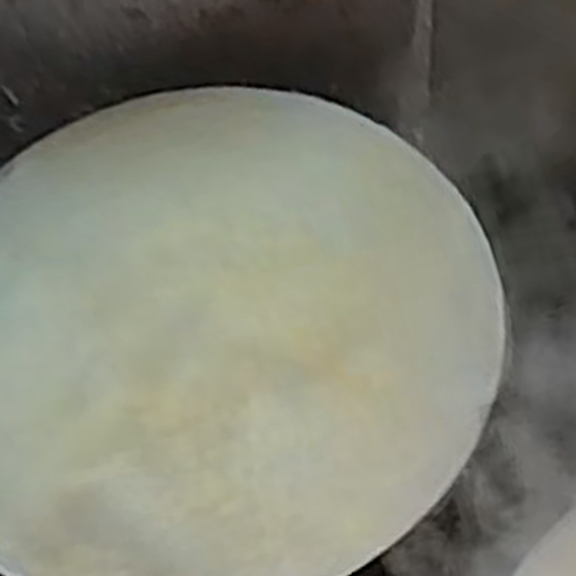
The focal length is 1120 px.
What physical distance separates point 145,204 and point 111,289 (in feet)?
0.243

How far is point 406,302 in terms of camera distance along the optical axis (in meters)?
0.716

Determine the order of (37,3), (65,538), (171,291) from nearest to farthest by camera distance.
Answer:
(65,538)
(171,291)
(37,3)

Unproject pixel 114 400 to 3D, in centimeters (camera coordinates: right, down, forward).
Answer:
(-10.5, 6.8, 67.4)

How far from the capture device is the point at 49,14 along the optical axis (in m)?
0.916

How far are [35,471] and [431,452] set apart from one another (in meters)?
0.235

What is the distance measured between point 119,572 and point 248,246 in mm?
231

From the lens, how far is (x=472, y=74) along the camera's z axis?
0.940 meters

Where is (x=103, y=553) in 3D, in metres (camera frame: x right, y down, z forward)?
(-0.106, 0.151, 0.632)

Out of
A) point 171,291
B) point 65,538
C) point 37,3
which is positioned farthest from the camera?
point 37,3

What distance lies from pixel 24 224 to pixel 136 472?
195 mm

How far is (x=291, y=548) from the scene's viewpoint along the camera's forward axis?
0.627 m

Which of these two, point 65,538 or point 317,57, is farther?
point 317,57

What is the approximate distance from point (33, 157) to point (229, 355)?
8.27 inches

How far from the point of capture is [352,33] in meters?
0.928

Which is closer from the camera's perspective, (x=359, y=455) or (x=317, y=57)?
(x=359, y=455)

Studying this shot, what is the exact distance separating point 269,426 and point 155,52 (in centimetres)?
40.8

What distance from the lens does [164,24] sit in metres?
0.924

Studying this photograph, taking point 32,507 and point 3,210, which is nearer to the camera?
point 32,507

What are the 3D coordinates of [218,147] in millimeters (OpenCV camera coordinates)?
(-48, -96, 790)

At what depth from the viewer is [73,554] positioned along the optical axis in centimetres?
63.4

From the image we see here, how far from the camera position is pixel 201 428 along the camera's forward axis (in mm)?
667

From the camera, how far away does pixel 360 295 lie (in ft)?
2.364
